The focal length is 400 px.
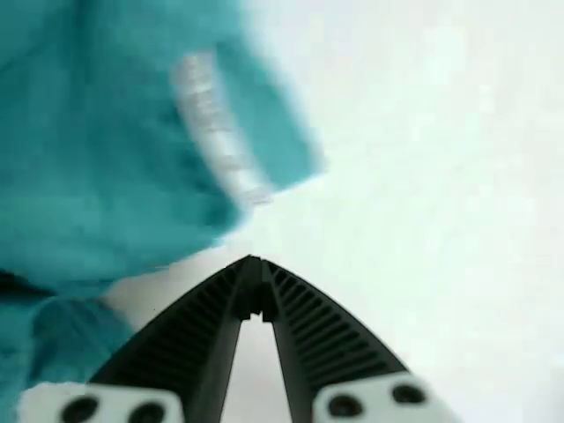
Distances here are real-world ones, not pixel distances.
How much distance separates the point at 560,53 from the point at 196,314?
174 mm

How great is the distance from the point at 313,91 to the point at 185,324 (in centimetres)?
10.2

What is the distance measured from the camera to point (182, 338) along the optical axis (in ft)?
0.304

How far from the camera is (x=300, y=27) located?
0.147 metres

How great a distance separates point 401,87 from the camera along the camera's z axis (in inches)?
6.30

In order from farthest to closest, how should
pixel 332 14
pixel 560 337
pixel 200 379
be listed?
pixel 560 337 → pixel 332 14 → pixel 200 379

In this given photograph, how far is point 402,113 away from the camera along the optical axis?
6.46 inches

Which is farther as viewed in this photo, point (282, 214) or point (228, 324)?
point (282, 214)

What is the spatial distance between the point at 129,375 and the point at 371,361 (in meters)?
0.050

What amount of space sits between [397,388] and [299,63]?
117mm

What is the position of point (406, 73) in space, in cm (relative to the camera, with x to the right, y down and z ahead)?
(5.3, -5.2, 15.8)

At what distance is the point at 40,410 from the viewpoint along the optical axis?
69 millimetres

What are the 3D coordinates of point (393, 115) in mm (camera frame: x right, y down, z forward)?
(49, -37, 164)

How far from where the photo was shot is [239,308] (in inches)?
4.51

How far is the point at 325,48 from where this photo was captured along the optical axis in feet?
0.496

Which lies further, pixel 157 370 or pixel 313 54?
pixel 313 54

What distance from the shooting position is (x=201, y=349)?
0.090 metres

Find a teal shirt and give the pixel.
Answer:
[97, 150]

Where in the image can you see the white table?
(440,175)
